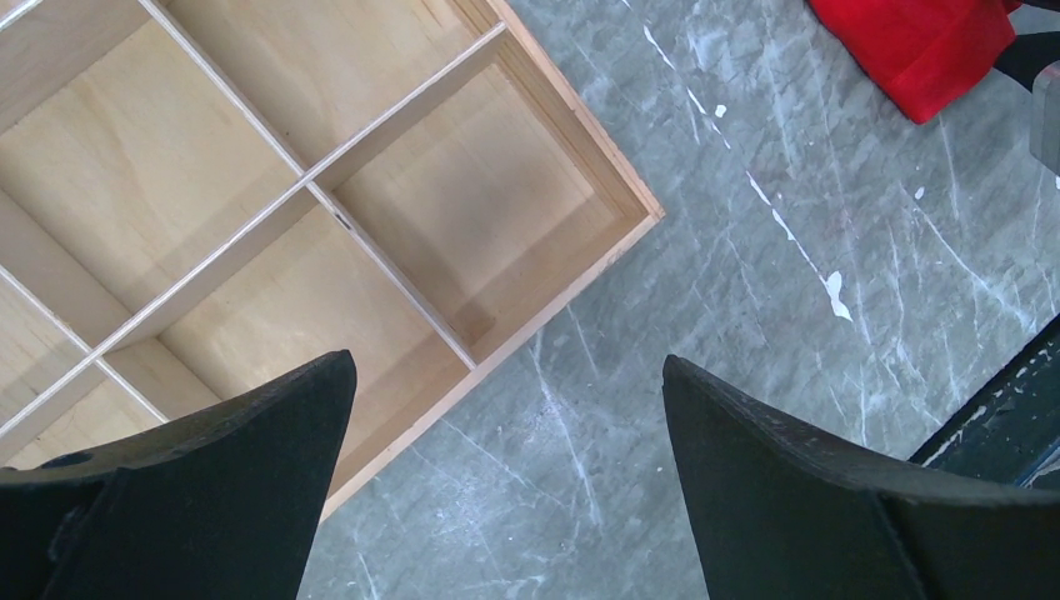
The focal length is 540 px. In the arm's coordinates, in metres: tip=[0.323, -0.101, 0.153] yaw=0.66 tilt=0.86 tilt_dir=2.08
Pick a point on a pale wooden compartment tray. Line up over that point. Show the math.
Pale wooden compartment tray: pixel (314, 175)
Where the gripper would land: (473, 325)
Offset right in the picture ≈ -0.070 m
Offset up in the picture ≈ 0.065 m
Picture right, in the arm's axes = (cos(yaw), sin(yaw)) = (cos(0.66), sin(0.66)) = (0.790, 0.613)
Picture up, in the arm's axes = (-sin(yaw), cos(yaw)) = (-0.613, 0.790)
Move = offset right · picture right + offset up · picture up = -0.070 · (0.790, 0.613) + 0.065 · (-0.613, 0.790) = (-0.095, 0.008) m
Goal = tip + move = (0.323, -0.101) + (-0.095, 0.008) = (0.228, -0.093) m
Distance to move = √((-0.095)² + 0.008²) = 0.095 m
Lined up to begin with (within 0.02 m)? 0.095 ≥ 0.02, so no
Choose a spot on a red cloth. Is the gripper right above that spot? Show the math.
Red cloth: pixel (925, 44)
Where the gripper would land: (473, 325)
Offset right in the picture ≈ 0.249 m
Offset up in the picture ≈ 0.158 m
Picture right, in the arm's axes = (cos(yaw), sin(yaw)) = (cos(0.66), sin(0.66)) = (0.790, 0.613)
Picture up, in the arm's axes = (-sin(yaw), cos(yaw)) = (-0.613, 0.790)
Move = offset right · picture right + offset up · picture up = 0.249 · (0.790, 0.613) + 0.158 · (-0.613, 0.790) = (0.100, 0.277) m
Goal = tip + move = (0.323, -0.101) + (0.100, 0.277) = (0.423, 0.176) m
Distance to move = √(0.100² + 0.277²) = 0.294 m
Lined up (within 0.02 m)? 0.294 ≥ 0.02, so no
